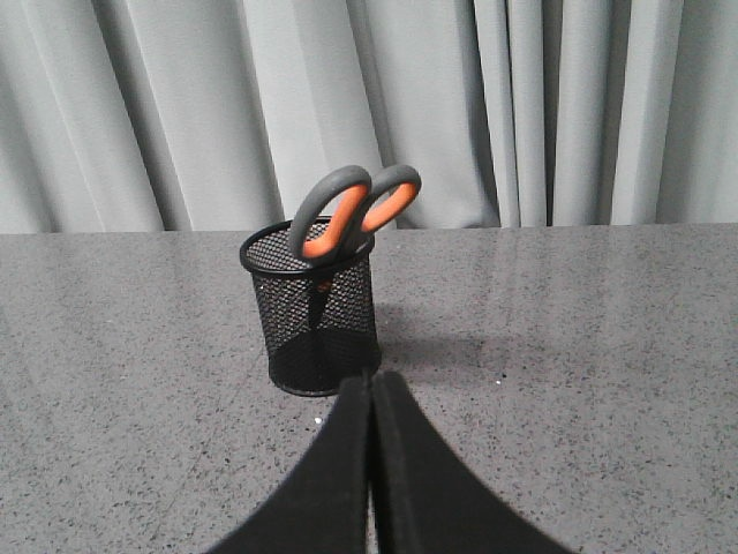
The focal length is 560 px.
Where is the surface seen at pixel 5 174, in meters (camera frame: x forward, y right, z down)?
(0.701, -0.453, -0.111)

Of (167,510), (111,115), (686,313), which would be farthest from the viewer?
(111,115)

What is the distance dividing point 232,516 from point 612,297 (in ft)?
1.062

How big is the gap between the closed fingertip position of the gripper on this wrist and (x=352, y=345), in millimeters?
266

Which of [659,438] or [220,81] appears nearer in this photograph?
[659,438]

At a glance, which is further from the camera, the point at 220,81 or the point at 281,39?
the point at 220,81

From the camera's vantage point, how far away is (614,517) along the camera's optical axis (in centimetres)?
27.4

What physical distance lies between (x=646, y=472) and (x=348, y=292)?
0.192 m

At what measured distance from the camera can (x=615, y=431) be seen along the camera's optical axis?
1.064ft

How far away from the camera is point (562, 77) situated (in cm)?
54.9

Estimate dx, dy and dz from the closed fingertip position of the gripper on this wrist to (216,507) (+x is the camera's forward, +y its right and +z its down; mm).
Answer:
(186, -84, 97)

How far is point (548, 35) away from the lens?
1.782 feet

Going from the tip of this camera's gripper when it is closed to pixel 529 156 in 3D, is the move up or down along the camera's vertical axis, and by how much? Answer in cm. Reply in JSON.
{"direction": "up", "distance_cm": 14.1}

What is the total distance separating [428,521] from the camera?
6.5 cm

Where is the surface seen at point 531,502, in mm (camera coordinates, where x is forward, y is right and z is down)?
(286, 79, 119)

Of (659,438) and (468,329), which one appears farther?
(468,329)

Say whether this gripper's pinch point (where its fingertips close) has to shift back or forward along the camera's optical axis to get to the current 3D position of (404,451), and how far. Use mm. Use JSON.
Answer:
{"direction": "back", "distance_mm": 35}

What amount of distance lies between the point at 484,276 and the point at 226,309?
0.230 metres

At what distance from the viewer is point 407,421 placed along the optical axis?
0.091 metres

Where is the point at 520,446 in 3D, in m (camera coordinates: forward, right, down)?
(0.320, 0.083, 0.102)

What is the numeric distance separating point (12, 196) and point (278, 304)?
1.808ft

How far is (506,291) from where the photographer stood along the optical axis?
47.7cm

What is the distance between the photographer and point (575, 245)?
541 mm

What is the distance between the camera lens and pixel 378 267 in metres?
0.539

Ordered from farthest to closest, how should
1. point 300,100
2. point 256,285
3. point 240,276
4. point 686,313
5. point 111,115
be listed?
point 111,115 > point 300,100 > point 240,276 > point 686,313 > point 256,285

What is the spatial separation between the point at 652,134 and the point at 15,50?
0.704 metres

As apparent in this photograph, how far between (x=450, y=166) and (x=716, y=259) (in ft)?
0.886
